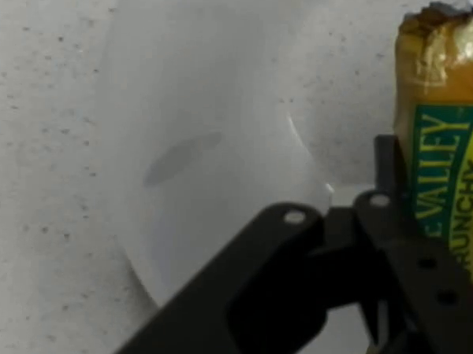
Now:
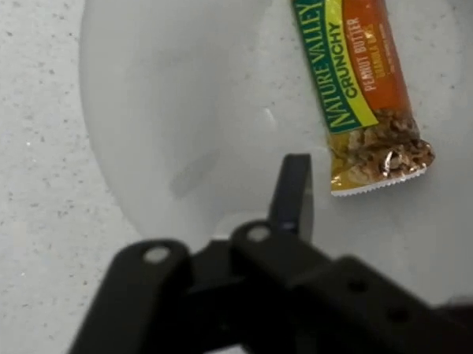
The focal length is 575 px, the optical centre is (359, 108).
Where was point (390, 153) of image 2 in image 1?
moved
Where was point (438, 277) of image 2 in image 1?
out of view
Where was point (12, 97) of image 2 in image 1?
out of view
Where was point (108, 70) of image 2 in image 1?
[143, 0]
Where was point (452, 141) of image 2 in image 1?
hidden
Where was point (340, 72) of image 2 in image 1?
moved
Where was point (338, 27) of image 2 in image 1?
moved
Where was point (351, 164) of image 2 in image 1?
moved
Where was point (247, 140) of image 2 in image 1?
[245, 132]
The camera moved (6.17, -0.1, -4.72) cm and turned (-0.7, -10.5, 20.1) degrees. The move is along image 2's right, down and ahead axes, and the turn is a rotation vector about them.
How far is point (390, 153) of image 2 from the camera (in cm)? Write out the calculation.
In image 1: it moved, so can't triangulate
Depth by eye ≈ 26.8 cm
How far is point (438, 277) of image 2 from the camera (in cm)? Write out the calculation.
In image 1: out of view, so can't triangulate
Depth by eye ≈ 26.8 cm
